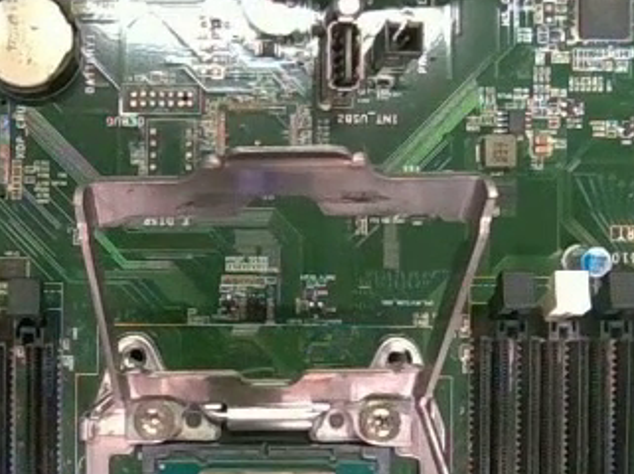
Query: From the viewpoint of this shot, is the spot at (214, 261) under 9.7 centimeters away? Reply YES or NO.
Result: NO
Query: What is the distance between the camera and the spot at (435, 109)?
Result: roughly 17.5 centimeters
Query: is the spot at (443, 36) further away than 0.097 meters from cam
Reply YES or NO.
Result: YES
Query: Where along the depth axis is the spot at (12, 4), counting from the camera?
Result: roughly 15.9 centimeters
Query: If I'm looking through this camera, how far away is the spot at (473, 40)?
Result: roughly 17.7 centimeters
